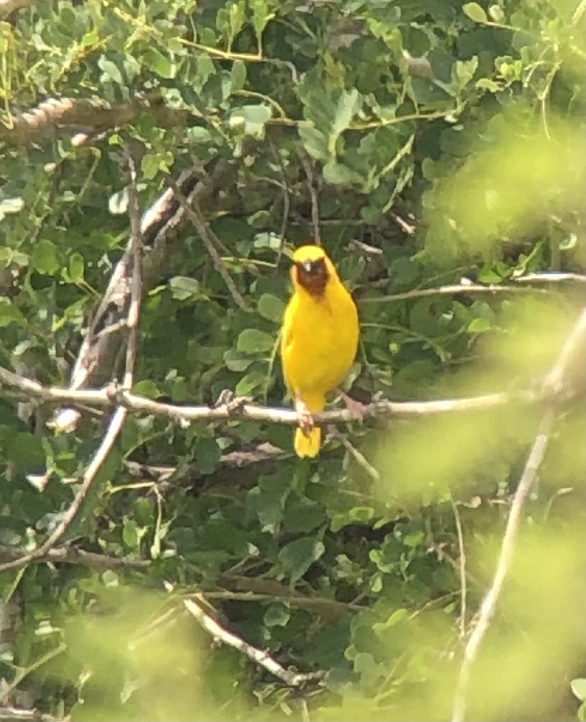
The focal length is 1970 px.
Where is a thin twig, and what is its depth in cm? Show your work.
Position in the image: (452, 292)
Endpoints: (361, 299), (544, 289)
Size in the image = √((544 − 361)² + (299 − 289)²) = 183 px
Physical size ≈ 11.7 cm
Distance = focal length × physical size / size in the image = 1970 × 11.7 / 183 = 126.0 cm
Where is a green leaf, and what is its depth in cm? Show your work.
Position in the image: (343, 115)
Endpoints: (329, 151), (354, 88)
Size in the image = √((354 − 329)² + (151 − 88)²) = 68 px
Physical size ≈ 4.1 cm
Distance = focal length × physical size / size in the image = 1970 × 4.1 / 68 = 118.8 cm
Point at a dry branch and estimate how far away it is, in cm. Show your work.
Position in the image: (120, 283)
Endpoints: (55, 426), (210, 163)
Size in the image = √((210 − 55)² + (426 − 163)²) = 305 px
Physical size ≈ 21.8 cm
Distance = focal length × physical size / size in the image = 1970 × 21.8 / 305 = 140.8 cm
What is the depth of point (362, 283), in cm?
141.1
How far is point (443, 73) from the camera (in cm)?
120.3
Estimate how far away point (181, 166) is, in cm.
136.8
